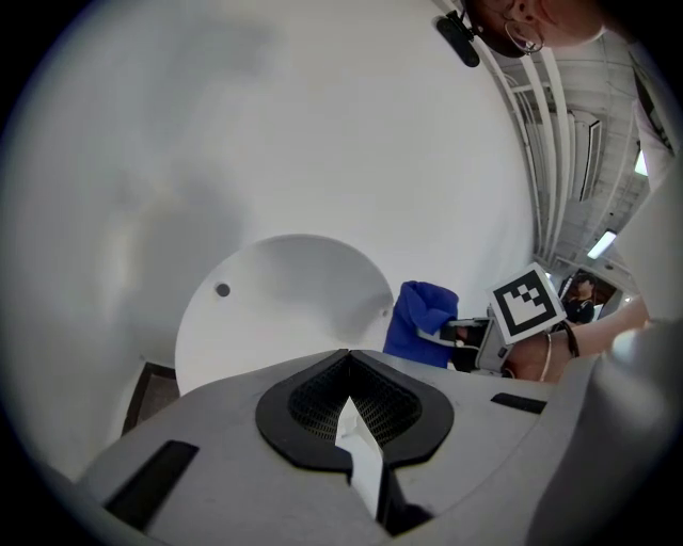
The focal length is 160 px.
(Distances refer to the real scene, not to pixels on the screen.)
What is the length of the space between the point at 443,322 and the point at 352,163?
483 millimetres

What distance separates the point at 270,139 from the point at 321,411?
529 mm

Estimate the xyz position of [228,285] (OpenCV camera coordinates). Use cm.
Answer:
(-14.2, 1.6, 17.2)

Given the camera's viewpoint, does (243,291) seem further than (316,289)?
No

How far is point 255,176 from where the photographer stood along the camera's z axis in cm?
34.4

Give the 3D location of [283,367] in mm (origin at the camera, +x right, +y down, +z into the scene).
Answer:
(-35, 54, 79)

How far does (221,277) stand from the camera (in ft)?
0.542

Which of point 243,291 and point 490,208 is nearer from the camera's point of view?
point 243,291

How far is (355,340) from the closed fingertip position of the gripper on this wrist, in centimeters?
20.7

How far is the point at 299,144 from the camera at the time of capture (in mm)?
363

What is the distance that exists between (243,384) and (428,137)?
0.851 meters

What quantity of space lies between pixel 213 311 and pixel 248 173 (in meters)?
0.352

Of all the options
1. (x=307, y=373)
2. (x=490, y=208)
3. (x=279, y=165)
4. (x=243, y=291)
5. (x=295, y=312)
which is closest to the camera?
(x=307, y=373)

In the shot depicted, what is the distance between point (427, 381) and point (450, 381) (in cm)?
1.3

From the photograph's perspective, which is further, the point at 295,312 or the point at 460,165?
the point at 460,165

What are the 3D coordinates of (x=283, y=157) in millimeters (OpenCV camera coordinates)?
(-163, -303, 357)

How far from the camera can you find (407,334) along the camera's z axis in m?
0.232

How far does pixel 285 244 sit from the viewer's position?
0.651 feet

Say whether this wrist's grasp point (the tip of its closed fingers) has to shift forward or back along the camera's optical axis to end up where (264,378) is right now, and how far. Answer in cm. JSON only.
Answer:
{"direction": "back", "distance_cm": 4.2}

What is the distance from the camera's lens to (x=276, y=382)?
0.214 ft

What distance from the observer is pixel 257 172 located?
1.126 feet

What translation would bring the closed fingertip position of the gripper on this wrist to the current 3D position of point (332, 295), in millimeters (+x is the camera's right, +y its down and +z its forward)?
(-29, -15, 147)

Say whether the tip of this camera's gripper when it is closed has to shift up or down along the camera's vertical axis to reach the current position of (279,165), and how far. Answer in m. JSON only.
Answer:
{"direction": "up", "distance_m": 0.331}

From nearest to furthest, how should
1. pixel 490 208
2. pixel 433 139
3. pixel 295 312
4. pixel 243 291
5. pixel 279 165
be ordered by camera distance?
pixel 243 291, pixel 295 312, pixel 279 165, pixel 433 139, pixel 490 208

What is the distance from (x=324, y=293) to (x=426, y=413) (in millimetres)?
217

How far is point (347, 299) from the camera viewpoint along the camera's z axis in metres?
0.268

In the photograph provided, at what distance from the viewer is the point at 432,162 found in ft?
1.805
